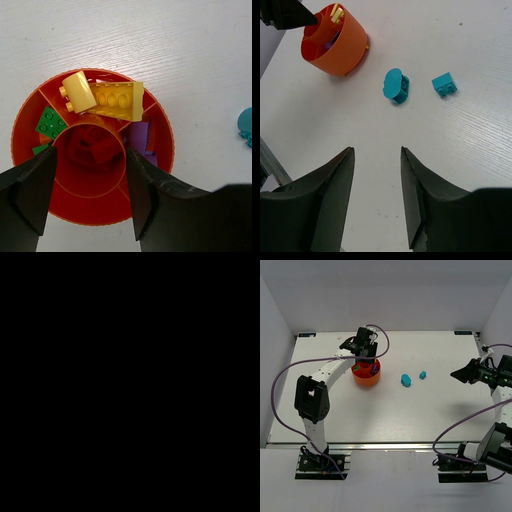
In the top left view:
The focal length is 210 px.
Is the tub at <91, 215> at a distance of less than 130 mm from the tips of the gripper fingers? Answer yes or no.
Yes

